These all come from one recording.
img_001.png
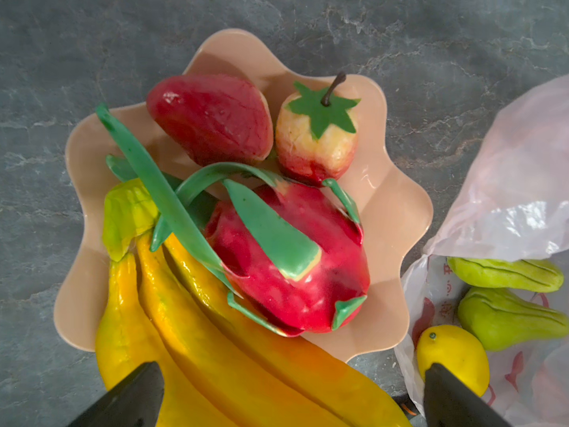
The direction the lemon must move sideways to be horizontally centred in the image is left.
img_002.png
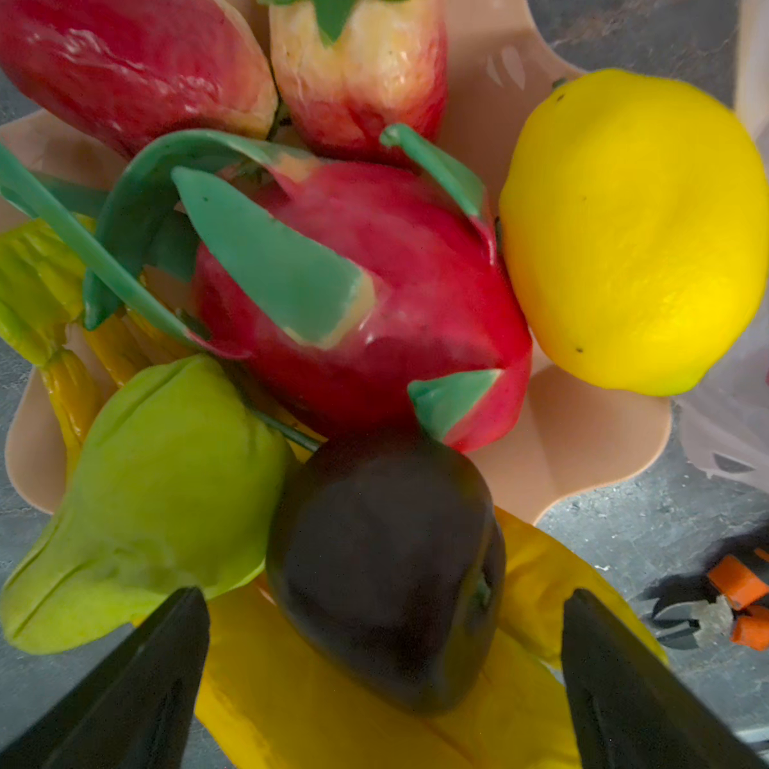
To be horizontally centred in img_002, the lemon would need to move left.
